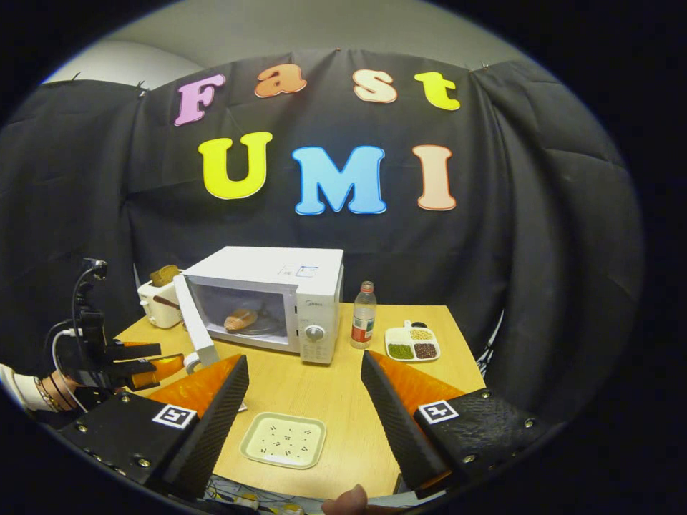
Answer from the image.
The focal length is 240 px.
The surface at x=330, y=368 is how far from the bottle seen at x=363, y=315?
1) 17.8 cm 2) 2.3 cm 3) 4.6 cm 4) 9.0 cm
1
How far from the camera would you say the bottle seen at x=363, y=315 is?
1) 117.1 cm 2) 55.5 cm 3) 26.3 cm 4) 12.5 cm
2
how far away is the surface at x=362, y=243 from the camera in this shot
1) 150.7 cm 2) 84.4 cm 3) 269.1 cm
2
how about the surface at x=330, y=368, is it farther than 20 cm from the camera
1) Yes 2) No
1
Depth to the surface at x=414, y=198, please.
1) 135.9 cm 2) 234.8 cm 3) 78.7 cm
3
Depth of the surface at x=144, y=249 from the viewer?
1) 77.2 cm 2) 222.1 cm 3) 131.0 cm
1
